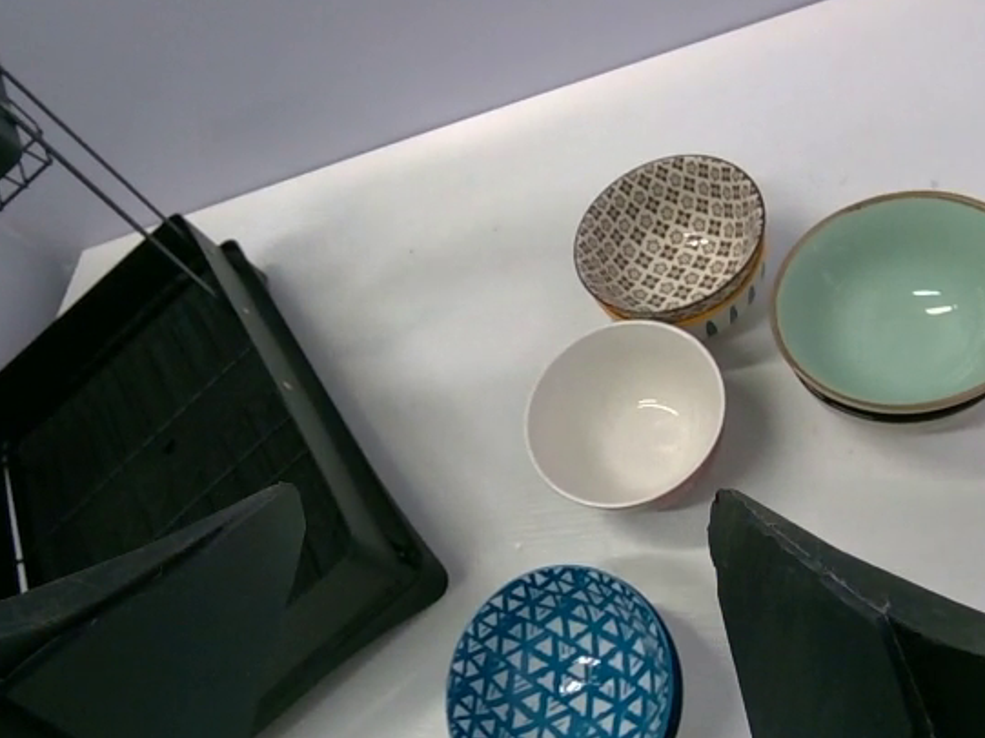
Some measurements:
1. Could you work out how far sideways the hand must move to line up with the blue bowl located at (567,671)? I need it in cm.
right: 2.8
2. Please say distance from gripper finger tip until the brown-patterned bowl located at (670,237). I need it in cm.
37.8
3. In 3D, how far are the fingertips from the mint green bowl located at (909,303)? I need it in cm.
31.2
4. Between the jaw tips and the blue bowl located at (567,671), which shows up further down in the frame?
the blue bowl located at (567,671)
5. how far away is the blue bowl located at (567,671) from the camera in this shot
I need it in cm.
39.2
